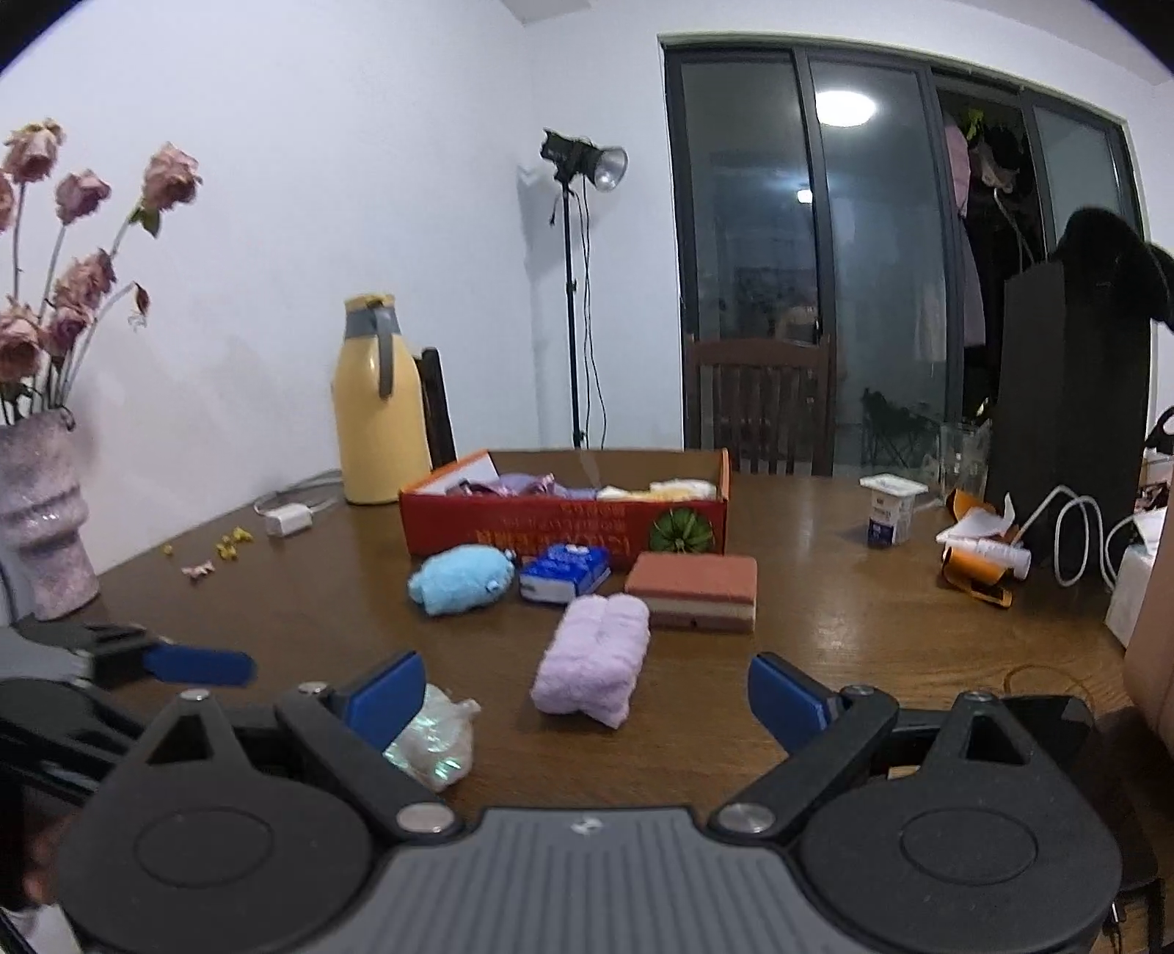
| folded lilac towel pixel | column 594, row 657 |
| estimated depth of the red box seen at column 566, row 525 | 50.1 centimeters |
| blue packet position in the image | column 563, row 574 |
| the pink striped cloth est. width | Can't see any pink striped cloth |
